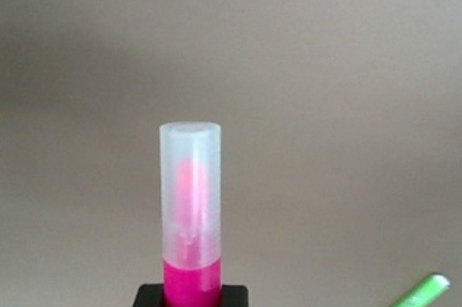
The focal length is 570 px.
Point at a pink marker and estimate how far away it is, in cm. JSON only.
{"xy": [187, 142], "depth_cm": 13.9}
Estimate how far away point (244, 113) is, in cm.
40.5
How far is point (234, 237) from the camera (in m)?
0.455
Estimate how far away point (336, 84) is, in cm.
41.5
